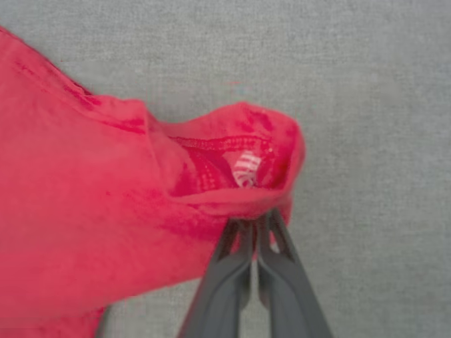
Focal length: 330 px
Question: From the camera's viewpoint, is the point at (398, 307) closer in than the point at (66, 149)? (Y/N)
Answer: Y

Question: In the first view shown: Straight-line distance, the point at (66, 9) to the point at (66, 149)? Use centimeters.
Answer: 11.0

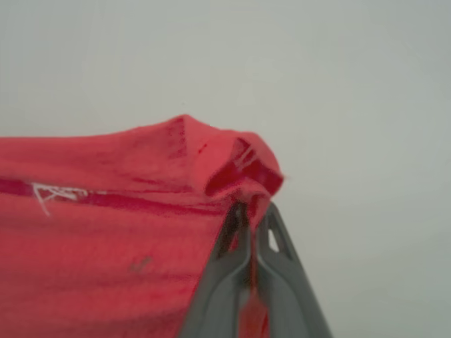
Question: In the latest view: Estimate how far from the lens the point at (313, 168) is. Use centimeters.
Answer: 33.1

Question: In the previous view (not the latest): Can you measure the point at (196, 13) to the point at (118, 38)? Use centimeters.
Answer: 5.5

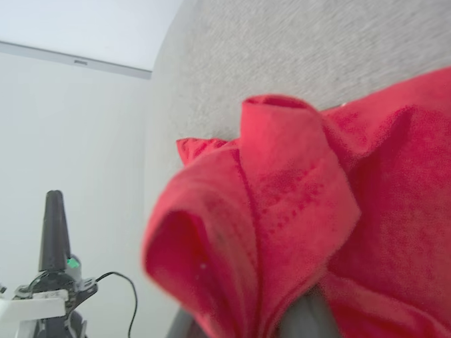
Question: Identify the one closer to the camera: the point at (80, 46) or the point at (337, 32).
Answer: point at (337, 32)

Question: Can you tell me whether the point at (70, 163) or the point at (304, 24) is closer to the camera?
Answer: point at (304, 24)

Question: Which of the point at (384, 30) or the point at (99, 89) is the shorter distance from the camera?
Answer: point at (384, 30)

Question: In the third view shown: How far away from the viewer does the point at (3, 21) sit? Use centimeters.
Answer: 87.6

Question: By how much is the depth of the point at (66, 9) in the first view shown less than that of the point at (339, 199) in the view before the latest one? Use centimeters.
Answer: 8.8

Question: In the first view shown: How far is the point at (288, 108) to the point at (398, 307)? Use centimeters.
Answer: 13.1

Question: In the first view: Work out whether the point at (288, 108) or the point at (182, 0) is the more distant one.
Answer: point at (182, 0)

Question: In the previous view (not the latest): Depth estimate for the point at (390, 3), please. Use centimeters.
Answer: 32.4

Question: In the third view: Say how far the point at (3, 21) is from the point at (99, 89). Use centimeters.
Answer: 27.2

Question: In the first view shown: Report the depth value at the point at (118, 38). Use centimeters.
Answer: 23.0

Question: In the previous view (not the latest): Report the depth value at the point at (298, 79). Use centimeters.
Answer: 34.8

